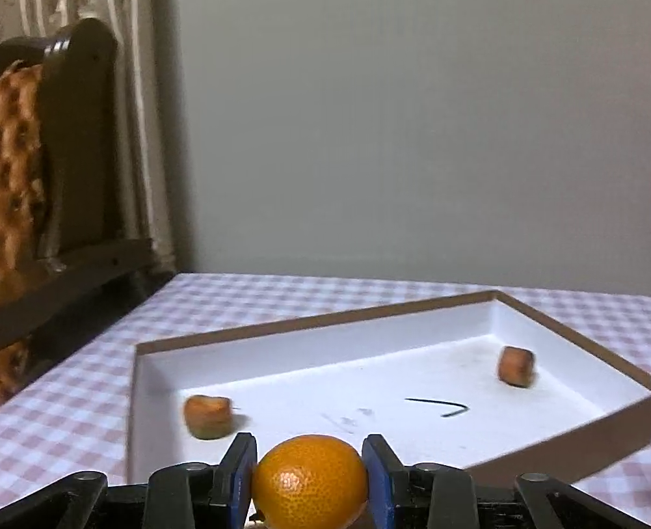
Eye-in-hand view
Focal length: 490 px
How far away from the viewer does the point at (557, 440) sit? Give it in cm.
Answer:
The point at (557, 440) sits about 22.1 cm away.
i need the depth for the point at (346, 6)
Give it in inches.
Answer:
Looks like 23.2 in.
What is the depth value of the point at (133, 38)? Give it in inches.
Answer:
About 24.1 in.
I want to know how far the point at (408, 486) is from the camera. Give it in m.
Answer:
0.099 m, roughly.
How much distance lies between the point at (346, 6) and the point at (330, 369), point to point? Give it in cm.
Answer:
About 47.9 cm, straight-line.
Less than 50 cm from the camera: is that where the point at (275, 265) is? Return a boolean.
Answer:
false
